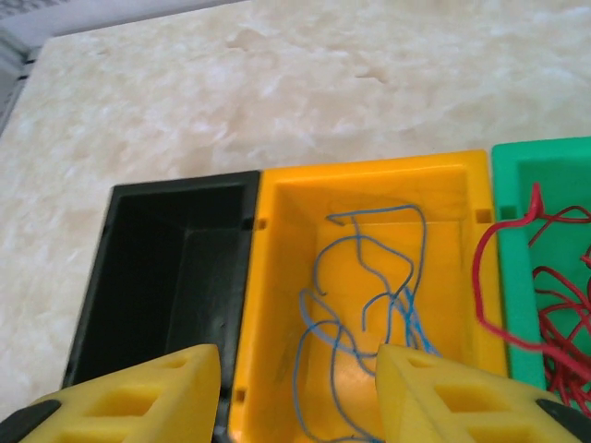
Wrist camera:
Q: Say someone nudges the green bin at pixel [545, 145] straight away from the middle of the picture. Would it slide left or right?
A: right
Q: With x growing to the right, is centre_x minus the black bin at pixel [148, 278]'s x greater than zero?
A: yes
